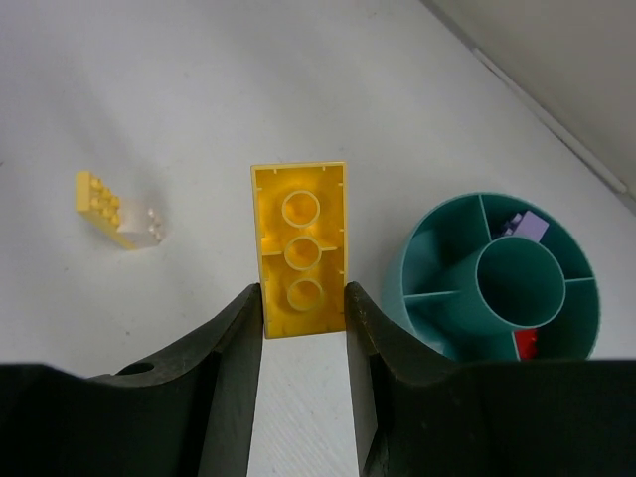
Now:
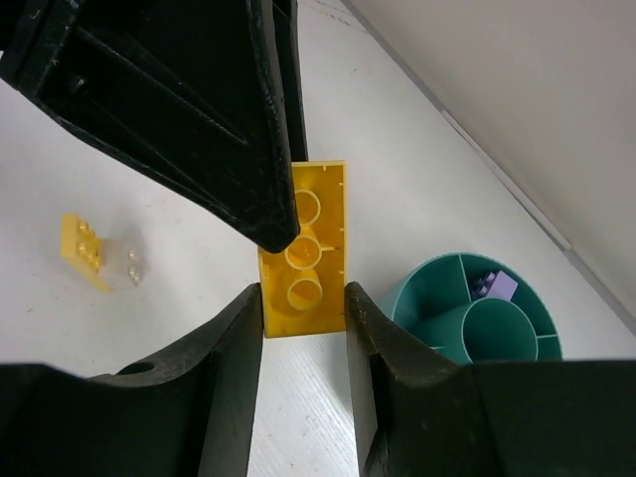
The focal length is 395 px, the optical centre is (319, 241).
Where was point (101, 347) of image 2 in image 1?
[129, 301]
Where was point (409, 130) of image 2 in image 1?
[435, 73]
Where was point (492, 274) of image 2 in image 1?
[518, 215]
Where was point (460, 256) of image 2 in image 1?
[480, 196]
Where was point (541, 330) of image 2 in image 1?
[574, 273]
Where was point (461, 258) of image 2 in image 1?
[481, 198]
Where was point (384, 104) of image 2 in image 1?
[406, 47]
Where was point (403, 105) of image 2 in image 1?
[429, 46]
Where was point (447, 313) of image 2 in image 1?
[466, 257]
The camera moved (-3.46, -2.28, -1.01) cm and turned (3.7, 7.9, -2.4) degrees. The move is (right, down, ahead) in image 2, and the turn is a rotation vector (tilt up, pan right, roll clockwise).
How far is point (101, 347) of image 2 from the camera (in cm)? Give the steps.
Match in image 1: (129, 301)
Lens distortion: small
Corrected for the turn = (129, 301) rotated by (-3.7, -7.9, 2.4) degrees = (51, 324)
Parallax in x = 51 − 101 = -50 px
Pixels from centre = 51 − 319 = -268 px
Depth = (focal length × move right − pixels from centre × move ahead) ÷ parallax = (395 × (-3.46) − (-268) × (-1.01)) ÷ (-50) = (-1366.7 − 270.68) ÷ (-50) = -1637.38 ÷ (-50) = 32.7 cm
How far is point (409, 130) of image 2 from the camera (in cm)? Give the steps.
Match in image 1: (435, 73)
Lens distortion: small
Corrected for the turn = (435, 73) rotated by (-3.7, -7.9, 2.4) degrees = (382, 111)
Parallax in x = 382 − 409 = -27 px
Pixels from centre = 382 − 319 = 63 px
Depth = (focal length × move right − pixels from centre × move ahead) ÷ parallax = (395 × (-3.46) − 63 × (-1.01)) ÷ (-27) = (-1366.7 − (-63.63)) ÷ (-27) = -1303.07 ÷ (-27) = 48.3 cm
